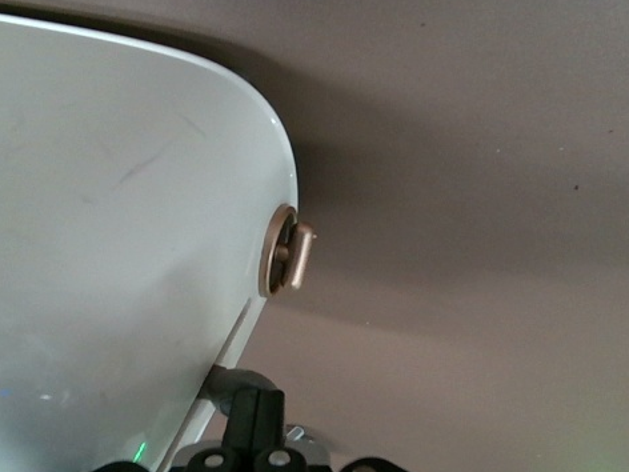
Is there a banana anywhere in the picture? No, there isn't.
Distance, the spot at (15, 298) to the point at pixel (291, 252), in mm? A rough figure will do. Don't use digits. One hundred thirteen millimetres.
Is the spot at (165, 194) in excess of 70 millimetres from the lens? Yes.
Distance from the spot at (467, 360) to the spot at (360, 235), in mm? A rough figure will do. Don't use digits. One hundred two millimetres.
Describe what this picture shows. A glossy white object with a rounded corner and a copper-coloured knob sits against a plain brownish-grey surface, with black and grey gripper parts at the bottom edge.
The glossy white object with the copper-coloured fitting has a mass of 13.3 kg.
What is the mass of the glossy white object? The glossy white object has a mass of 13.3 kg.
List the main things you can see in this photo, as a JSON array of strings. ["glossy white rounded object", "copper-coloured knob or handle", "black and grey gripper parts", "plain brownish-grey surface"]
